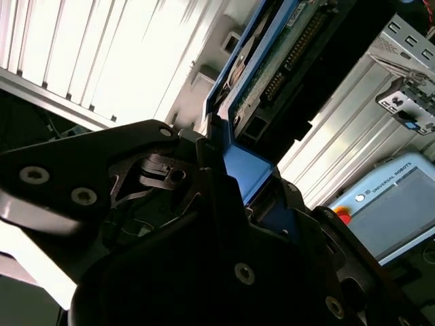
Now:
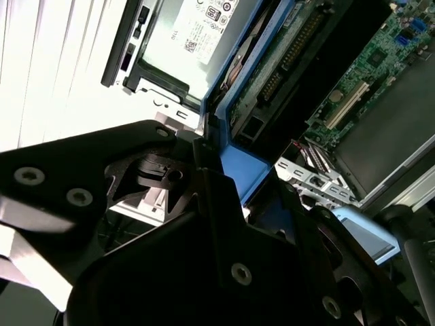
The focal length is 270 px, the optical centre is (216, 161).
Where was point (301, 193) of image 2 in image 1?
[400, 106]
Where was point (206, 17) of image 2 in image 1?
out of view
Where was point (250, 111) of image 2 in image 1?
moved
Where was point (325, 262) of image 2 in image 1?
on the gripper
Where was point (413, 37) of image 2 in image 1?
out of view
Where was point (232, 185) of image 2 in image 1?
on the gripper
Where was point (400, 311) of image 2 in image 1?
on the gripper
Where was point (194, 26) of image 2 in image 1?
out of view
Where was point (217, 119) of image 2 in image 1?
moved
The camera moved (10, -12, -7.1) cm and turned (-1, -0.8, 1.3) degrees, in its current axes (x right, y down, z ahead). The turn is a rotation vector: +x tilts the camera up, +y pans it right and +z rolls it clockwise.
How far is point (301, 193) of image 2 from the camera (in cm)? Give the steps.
Same point in image 1: (400, 106)
Lens distortion: small
Without the rotation = (400, 106) rotated by (1, 0.8, -1.3) degrees = (405, 96)
Disparity in x = 405 − 301 = 104 px
Pixels from centre = 405 − 216 = 189 px
Depth = (focal length × move right − pixels from centre × move ahead) ÷ disparity = (270 × 10 − 189 × (-7.1)) ÷ 104 = (2700 − (-1341.9)) ÷ 104 = 4041.9 ÷ 104 = 38.9 cm
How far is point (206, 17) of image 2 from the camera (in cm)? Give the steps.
Same point in image 1: out of view, so can't triangulate
Depth by eye ≈ 23.8 cm
